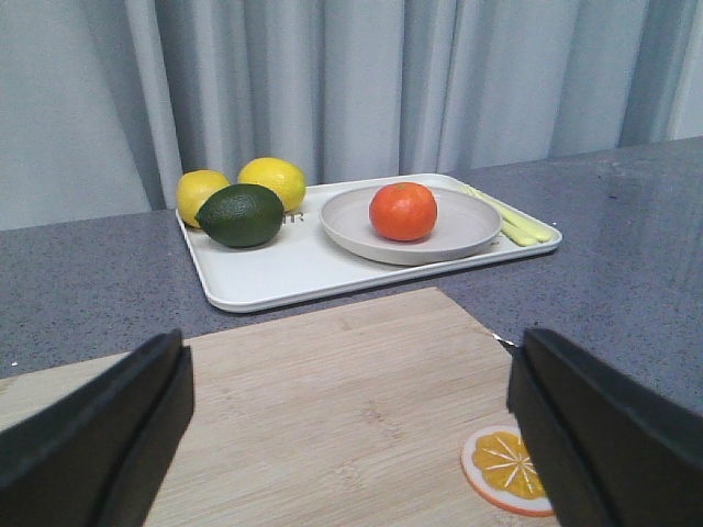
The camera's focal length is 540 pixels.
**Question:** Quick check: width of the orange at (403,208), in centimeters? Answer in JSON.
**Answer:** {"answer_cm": 6.9}

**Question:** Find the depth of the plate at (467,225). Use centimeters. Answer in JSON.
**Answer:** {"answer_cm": 62.1}

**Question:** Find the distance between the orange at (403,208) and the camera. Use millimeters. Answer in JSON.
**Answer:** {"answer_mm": 543}

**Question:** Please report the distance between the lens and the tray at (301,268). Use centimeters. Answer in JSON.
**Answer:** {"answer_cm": 52.0}

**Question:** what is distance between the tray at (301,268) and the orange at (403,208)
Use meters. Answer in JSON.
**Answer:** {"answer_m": 0.119}

